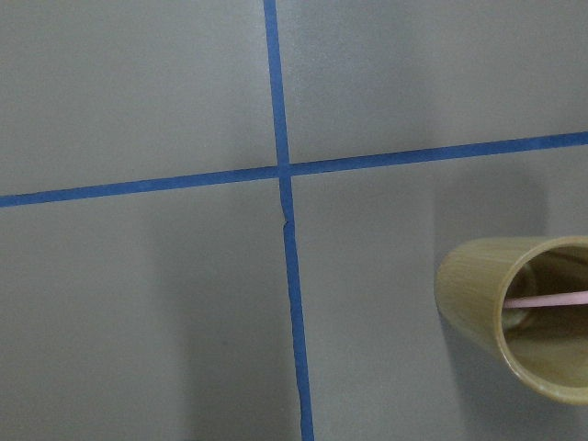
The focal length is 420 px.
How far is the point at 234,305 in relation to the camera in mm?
356

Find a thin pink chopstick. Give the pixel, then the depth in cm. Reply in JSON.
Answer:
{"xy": [551, 299], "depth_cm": 25.6}

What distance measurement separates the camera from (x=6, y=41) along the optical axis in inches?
14.91

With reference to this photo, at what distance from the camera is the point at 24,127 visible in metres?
0.376

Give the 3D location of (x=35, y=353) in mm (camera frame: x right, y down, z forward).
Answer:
(-228, 118, 372)

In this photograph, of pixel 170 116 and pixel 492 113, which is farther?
pixel 170 116

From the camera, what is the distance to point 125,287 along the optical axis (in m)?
0.365

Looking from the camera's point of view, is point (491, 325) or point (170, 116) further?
point (170, 116)

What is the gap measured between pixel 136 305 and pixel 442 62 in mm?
326

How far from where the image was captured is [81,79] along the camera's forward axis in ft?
1.219

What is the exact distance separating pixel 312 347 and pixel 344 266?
0.071 meters

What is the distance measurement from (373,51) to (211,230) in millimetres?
200

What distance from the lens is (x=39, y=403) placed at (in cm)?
37.1

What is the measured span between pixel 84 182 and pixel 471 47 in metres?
0.345

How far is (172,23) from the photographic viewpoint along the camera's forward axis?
365 millimetres

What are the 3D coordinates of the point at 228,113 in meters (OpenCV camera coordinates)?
(-0.057, -0.089, 0.360)

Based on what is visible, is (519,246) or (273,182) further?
(273,182)

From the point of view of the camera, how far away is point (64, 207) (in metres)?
0.372

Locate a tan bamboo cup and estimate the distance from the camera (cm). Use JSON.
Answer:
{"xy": [524, 316], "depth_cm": 32.1}
